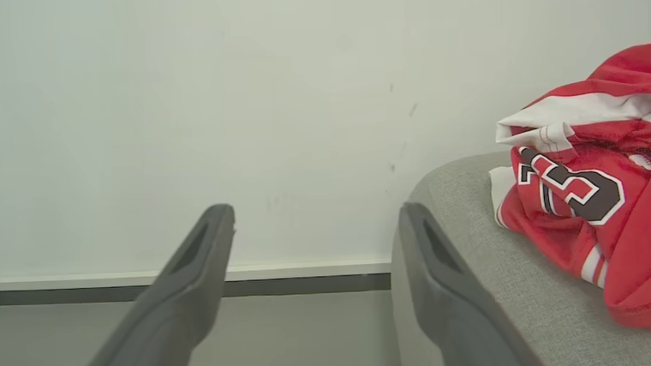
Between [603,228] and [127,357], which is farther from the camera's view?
[603,228]

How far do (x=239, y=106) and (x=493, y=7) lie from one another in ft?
1.233

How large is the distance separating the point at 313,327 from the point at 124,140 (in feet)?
1.434

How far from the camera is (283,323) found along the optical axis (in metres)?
0.724

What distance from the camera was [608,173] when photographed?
279mm

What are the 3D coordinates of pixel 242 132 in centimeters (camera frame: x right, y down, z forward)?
(-12.7, -7.7, 64.3)

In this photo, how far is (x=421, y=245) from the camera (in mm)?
93

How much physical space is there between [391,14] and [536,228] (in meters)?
0.364

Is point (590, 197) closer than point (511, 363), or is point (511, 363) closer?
point (511, 363)

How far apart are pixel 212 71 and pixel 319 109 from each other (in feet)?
0.535

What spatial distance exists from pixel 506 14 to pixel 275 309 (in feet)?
1.968

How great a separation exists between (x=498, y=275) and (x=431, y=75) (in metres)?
0.352

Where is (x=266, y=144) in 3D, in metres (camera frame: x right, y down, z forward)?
(-0.091, -0.060, 0.650)

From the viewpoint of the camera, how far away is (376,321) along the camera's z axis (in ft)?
2.312

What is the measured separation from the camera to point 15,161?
0.681 metres

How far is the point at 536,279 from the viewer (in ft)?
0.988

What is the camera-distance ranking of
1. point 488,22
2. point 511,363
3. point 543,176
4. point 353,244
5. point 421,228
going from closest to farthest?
point 511,363 → point 421,228 → point 543,176 → point 488,22 → point 353,244

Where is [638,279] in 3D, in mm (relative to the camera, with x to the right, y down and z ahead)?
(190, 58, 241)

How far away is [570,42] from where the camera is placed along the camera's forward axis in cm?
56.2

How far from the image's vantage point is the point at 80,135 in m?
0.656

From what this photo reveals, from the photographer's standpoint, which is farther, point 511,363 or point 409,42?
point 409,42

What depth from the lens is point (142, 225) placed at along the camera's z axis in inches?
28.50

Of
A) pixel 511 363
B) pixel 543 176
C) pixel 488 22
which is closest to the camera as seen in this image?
pixel 511 363
